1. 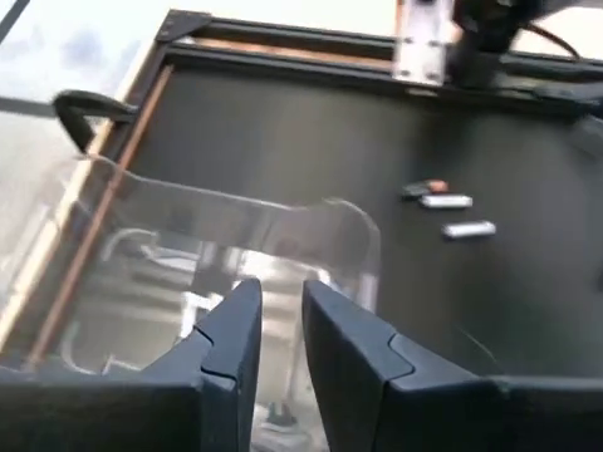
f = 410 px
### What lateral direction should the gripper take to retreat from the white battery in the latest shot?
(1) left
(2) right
1

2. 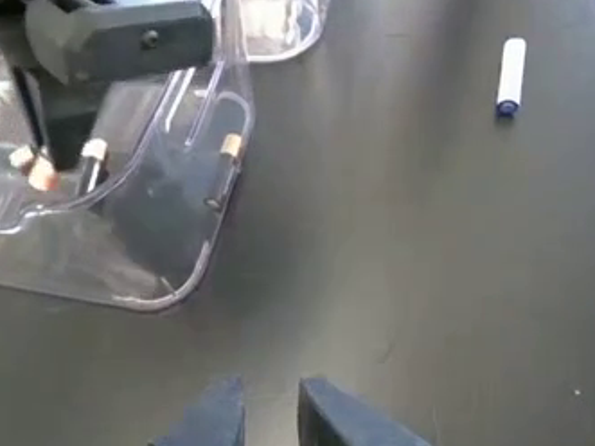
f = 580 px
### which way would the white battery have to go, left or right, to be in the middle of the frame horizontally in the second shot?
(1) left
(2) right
1

